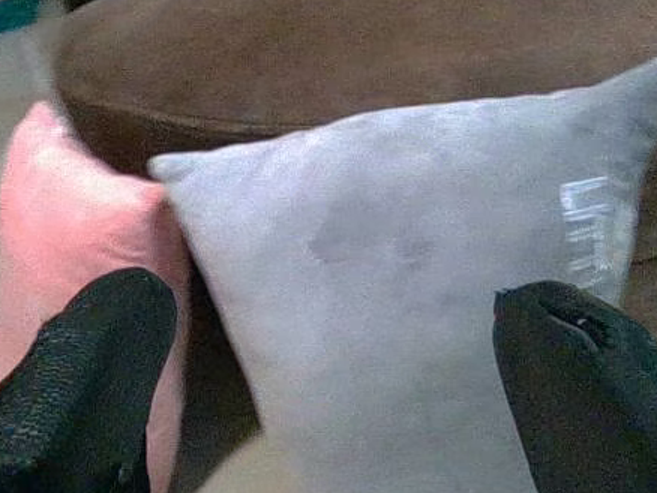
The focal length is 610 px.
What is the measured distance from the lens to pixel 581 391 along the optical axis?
0.077 meters

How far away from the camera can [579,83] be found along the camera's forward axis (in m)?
0.367

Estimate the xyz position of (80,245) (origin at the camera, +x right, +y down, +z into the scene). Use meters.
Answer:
(-0.181, -0.001, 0.433)

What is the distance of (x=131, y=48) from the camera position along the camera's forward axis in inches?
18.52

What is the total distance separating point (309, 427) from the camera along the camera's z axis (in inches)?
14.92

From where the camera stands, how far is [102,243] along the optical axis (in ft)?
1.397

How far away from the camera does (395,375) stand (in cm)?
33.6

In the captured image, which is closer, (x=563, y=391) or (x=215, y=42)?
(x=563, y=391)

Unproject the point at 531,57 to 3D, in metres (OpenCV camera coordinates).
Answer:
(0.121, -0.113, 0.377)

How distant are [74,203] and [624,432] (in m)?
0.434

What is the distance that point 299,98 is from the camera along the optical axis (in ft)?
1.308

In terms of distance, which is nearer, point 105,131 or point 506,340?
point 506,340

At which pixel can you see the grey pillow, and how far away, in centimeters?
(428, 336), 32.2 centimeters

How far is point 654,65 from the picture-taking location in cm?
31.2

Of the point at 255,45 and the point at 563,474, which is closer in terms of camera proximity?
the point at 563,474

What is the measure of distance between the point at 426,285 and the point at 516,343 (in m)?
0.219

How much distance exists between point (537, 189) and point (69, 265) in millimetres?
329

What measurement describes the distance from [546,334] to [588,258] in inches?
9.06
